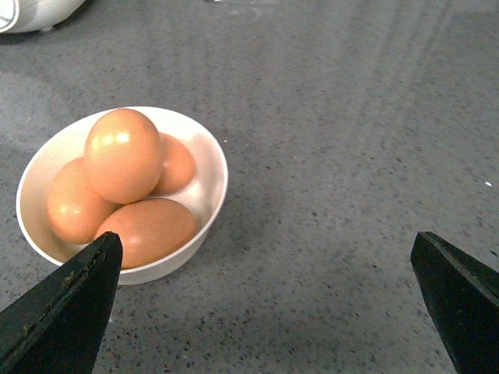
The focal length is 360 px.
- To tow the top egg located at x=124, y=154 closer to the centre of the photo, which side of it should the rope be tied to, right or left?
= right
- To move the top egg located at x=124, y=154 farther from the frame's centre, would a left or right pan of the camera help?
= right
